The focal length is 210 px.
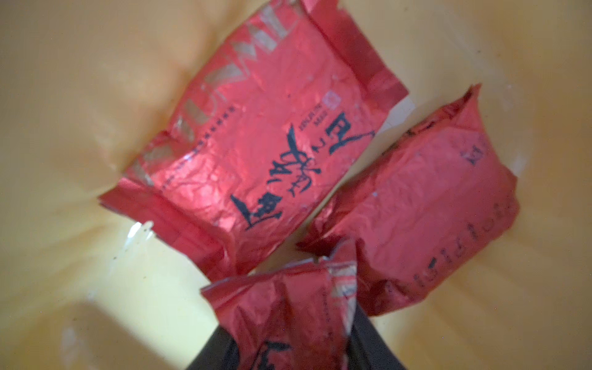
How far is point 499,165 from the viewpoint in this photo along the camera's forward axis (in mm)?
83

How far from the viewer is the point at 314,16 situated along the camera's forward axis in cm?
6.4

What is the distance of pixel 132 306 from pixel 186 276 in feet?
0.086

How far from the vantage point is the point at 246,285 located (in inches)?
2.67

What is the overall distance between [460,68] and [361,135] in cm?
6.3

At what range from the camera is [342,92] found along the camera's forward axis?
69 mm

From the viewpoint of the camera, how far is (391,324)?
0.378 ft

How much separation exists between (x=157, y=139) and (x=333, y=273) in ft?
0.234

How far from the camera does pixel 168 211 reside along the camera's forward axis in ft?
0.220

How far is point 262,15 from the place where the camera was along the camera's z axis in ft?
0.207

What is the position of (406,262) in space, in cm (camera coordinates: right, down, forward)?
(4.6, 3.1, 8.3)

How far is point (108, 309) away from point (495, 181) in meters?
0.170

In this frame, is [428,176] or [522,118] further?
[522,118]

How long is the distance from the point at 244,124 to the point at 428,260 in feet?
0.288

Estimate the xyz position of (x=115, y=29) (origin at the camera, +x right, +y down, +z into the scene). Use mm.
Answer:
(-60, -48, 70)

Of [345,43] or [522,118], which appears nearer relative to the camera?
[345,43]

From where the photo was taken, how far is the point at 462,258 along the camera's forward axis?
0.089m

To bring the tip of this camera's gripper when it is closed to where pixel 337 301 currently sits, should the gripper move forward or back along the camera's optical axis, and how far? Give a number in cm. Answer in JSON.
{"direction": "back", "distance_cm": 2.7}

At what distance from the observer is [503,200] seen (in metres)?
0.086

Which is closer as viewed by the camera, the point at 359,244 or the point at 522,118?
the point at 359,244

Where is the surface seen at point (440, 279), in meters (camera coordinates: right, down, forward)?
(0.064, 0.040, 0.089)

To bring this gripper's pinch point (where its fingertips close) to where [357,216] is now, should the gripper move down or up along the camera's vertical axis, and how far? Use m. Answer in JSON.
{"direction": "up", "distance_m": 0.038}

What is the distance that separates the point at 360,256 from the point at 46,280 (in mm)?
124

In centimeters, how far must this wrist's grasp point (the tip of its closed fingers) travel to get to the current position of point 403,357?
8.1

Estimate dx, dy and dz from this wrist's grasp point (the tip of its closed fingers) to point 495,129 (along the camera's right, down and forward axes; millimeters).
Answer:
(97, -74, 5)
